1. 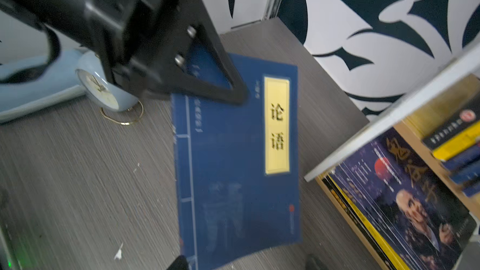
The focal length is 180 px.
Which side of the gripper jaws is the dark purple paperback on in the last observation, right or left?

right

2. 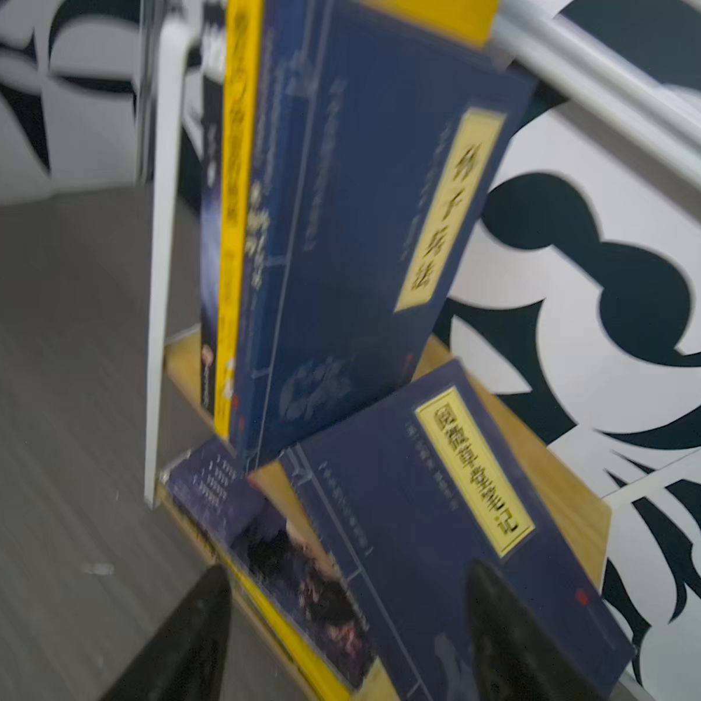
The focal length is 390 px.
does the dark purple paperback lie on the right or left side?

left

